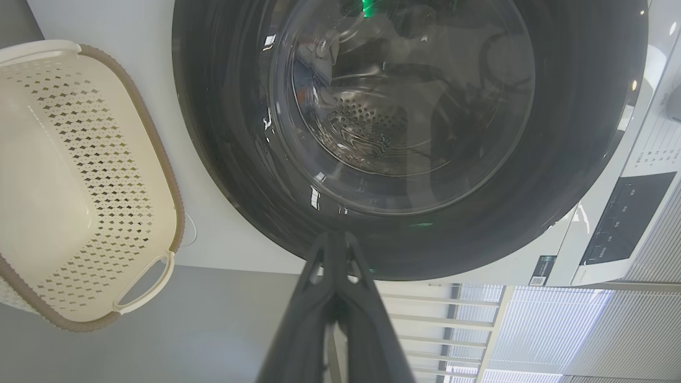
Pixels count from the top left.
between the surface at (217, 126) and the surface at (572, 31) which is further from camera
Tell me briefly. The surface at (217, 126) sits farther back.
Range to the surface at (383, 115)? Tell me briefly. It's roughly 15.0 in from the lens.
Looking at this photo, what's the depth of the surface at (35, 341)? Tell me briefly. I'd say 15.1 in.
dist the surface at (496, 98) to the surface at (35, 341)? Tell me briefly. Just about 24.5 in.
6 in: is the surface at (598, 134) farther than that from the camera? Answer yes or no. yes
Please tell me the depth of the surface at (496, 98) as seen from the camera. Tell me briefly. 13.4 in.
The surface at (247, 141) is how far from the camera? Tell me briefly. Depth: 14.3 in.
